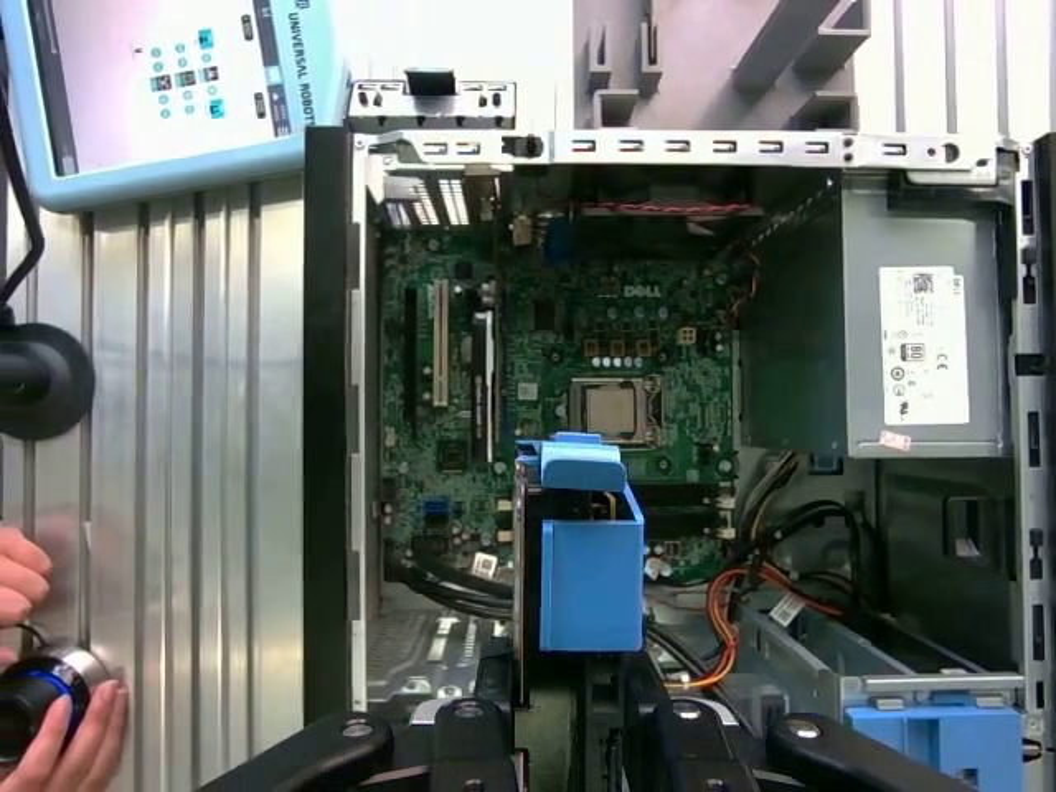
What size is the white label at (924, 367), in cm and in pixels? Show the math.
Real size ≈ 7.6 cm
Edges: (920, 268), (927, 423)
Size in the image = √((927 − 920)² + (423 − 268)²) = 155 px
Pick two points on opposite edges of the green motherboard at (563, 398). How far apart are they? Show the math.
Real size ≈ 24.3 cm
Edges: (384, 396), (733, 401)
Size in the image = √((733 − 384)² + (401 − 396)²) = 349 px
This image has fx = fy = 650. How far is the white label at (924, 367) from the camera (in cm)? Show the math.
Distance from the camera = focal length × real size / size in the image = 650 × 7.6 / 155 = 31.9 cm
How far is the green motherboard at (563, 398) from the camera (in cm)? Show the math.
Distance from the camera = focal length × real size / size in the image = 650 × 24.3 / 349 = 45.3 cm
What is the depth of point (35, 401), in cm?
44.6
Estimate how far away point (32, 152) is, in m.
0.435
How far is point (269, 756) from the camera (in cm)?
9.6
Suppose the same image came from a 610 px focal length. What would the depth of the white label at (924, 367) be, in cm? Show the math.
Distance from the camera = focal length × real size / size in the image = 610 × 7.6 / 155 = 29.9 cm
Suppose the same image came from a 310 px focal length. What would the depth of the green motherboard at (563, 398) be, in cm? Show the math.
Distance from the camera = focal length × real size / size in the image = 310 × 24.3 / 349 = 21.6 cm
